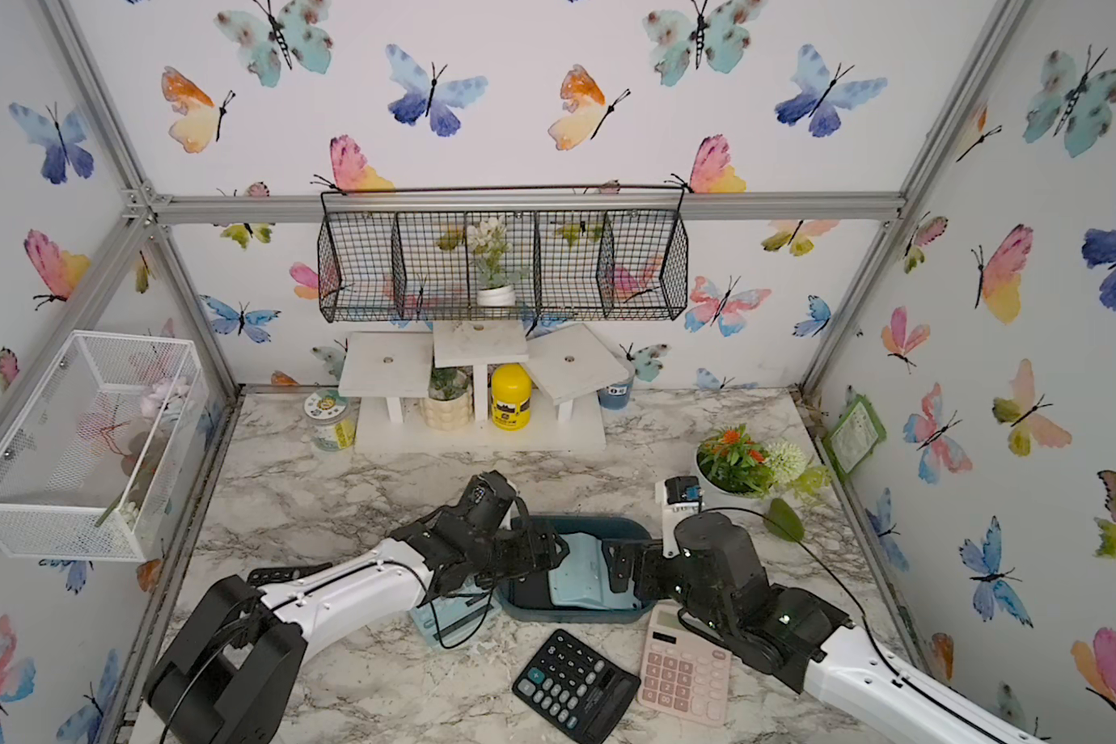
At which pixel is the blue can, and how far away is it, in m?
(612, 397), 1.179 m
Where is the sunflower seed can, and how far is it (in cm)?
(331, 416), 107.7 cm
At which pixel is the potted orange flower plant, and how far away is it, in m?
(775, 469), 0.919 m
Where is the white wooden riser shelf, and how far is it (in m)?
(500, 388), 1.087 m
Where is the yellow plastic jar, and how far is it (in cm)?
(511, 382), 107.7 cm
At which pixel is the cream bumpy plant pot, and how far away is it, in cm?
(450, 398), 113.1 cm
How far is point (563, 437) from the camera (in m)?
1.153
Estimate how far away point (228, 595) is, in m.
0.479
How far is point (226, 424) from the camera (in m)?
1.238
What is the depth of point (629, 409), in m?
1.203
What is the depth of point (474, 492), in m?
0.682
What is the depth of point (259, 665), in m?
0.446
